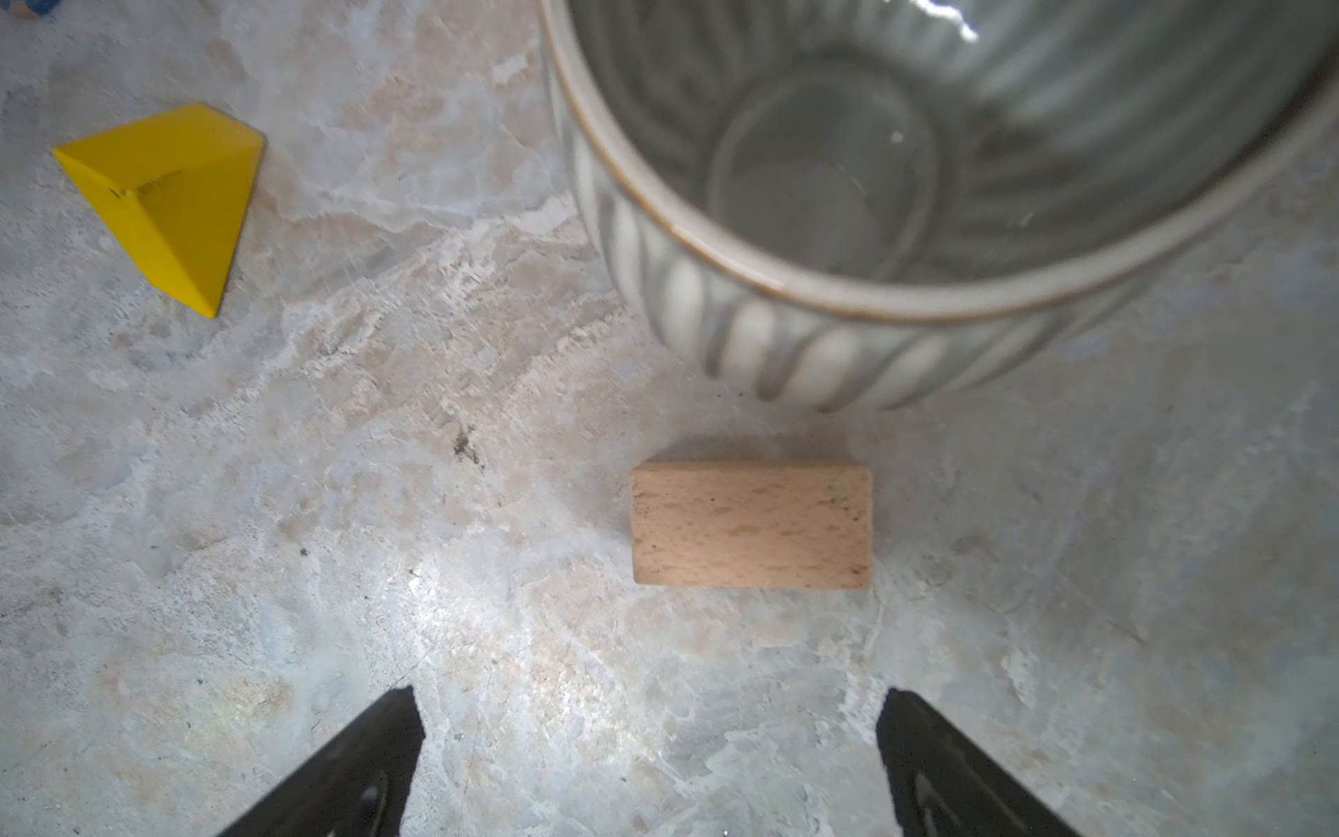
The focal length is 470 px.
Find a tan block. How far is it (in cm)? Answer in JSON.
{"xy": [751, 524], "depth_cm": 12.0}
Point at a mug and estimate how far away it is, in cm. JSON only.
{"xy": [723, 319], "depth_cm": 6.2}
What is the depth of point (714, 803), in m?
0.14
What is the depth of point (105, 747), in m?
0.19
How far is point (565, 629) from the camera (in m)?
0.15
